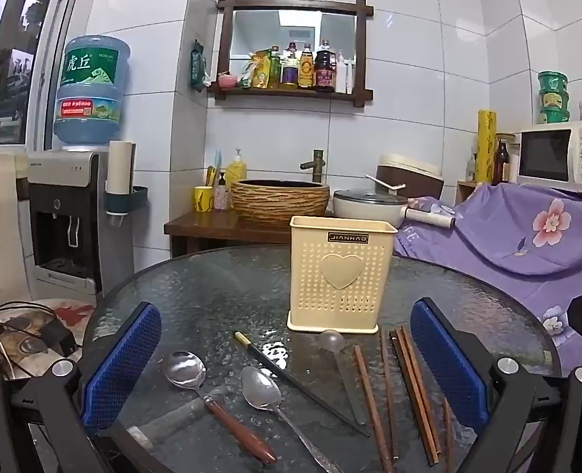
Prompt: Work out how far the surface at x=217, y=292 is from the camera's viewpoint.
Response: 0.550 meters

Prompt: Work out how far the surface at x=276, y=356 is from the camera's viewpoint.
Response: 0.374 meters

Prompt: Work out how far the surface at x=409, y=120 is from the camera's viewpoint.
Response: 1.370 meters

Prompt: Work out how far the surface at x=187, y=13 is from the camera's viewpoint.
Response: 0.933 meters

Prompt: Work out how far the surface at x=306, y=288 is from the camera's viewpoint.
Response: 0.420 meters

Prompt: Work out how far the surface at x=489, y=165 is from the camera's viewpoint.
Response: 1.207 meters

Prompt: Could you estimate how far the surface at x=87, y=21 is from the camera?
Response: 0.900 meters

